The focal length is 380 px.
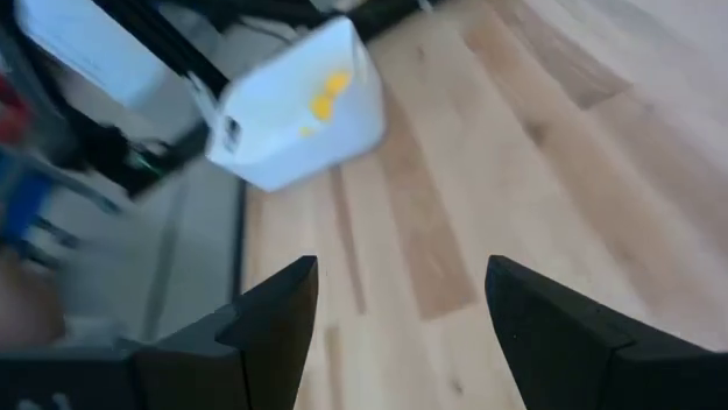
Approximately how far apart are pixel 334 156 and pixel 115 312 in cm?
246.1

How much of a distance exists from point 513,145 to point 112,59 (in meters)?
4.14

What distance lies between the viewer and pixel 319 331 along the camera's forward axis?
0.33 meters

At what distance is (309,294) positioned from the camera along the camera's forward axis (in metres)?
0.09

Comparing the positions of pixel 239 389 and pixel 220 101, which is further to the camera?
pixel 220 101

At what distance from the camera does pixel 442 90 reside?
15.68 inches

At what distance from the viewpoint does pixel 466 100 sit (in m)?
0.37

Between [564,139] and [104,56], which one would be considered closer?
[564,139]

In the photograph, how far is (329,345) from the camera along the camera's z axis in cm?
31.3

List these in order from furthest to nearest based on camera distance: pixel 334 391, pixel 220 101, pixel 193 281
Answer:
pixel 193 281 > pixel 220 101 > pixel 334 391

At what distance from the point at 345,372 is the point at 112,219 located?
11.077ft

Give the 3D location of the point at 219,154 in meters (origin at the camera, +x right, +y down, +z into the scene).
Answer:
(-0.165, -0.058, 0.433)

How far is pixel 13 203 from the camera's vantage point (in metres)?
2.38

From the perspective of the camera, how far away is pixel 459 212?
1.015 feet

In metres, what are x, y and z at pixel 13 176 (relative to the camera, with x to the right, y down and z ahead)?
(-2.227, -0.181, 2.395)

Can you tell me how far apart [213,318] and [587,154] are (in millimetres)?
288

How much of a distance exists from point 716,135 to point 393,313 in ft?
0.81

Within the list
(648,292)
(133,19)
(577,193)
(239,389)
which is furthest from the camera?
(133,19)

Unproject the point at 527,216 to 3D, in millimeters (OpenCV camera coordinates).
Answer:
(121, 8, 276)

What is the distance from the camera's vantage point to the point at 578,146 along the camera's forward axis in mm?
282

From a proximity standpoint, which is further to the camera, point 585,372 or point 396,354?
point 396,354

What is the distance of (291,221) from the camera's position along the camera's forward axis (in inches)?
16.60

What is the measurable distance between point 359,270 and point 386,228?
45 mm
